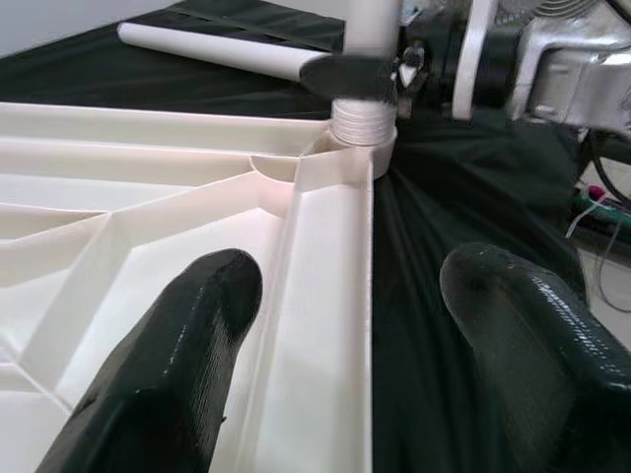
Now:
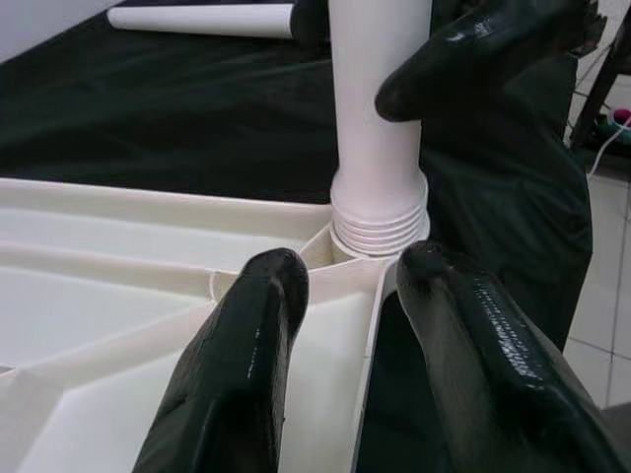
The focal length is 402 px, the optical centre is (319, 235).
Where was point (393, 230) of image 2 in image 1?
hidden
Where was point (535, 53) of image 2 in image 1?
moved
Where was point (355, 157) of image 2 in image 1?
moved
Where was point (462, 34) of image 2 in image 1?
moved
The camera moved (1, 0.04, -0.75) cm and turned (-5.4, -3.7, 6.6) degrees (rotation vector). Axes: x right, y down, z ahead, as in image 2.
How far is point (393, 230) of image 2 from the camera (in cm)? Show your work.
Match in image 1: hidden, so can't triangulate
Estimated depth ~ 18.1 cm
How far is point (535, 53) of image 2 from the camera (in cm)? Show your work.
Match in image 1: it moved, so can't triangulate
Estimated depth ~ 12.3 cm
